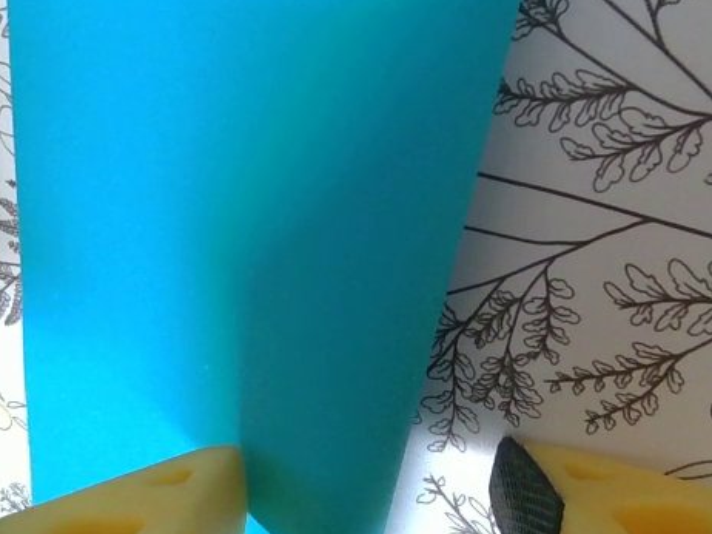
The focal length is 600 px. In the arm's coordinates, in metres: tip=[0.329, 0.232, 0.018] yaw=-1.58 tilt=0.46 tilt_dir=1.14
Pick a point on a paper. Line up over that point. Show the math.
Paper: at (651, 310)
Where the gripper would land: (381, 468)
Offset right in the picture ≈ 0.036 m
Offset up in the picture ≈ 0.029 m
Picture right, in the arm's axes = (cos(yaw), sin(yaw)) = (cos(-1.58), sin(-1.58)) = (-0.009, -1.000)
Picture up, in the arm's axes = (-sin(yaw), cos(yaw)) = (1.000, -0.009)
Move = offset right · picture right + offset up · picture up = 0.036 · (-0.009, -1.000) + 0.029 · (1.000, -0.009) = (0.029, -0.036) m
New position = tip + move = (0.329, 0.232) + (0.029, -0.036) = (0.358, 0.196) m
Distance to move = √(0.029² + (-0.036)²) = 0.046 m
Lined up before the move (within 0.02 m)? 0.046 ≥ 0.02, so no
